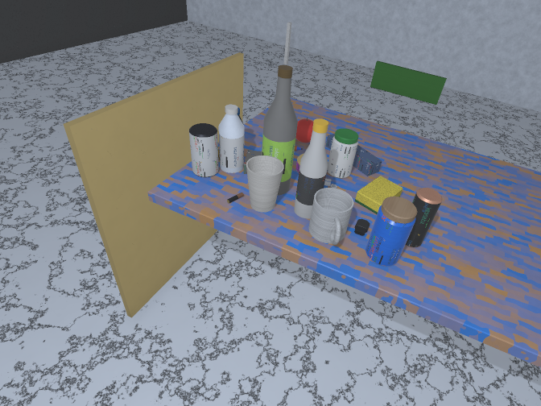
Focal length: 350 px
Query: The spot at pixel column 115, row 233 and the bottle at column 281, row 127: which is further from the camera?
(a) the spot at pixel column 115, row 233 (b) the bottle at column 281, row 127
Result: a
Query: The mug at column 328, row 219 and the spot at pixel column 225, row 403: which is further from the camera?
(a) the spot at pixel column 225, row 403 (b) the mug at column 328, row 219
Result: a
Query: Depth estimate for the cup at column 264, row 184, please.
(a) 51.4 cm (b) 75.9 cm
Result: b
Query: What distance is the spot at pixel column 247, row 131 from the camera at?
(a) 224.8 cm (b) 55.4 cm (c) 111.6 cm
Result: c
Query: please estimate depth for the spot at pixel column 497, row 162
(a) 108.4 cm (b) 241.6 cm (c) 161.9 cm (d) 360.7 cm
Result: a
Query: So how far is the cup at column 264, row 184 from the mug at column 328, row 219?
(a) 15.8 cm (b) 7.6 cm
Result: a
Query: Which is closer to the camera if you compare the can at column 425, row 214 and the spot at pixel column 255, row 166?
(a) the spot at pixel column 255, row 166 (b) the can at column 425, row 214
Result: b
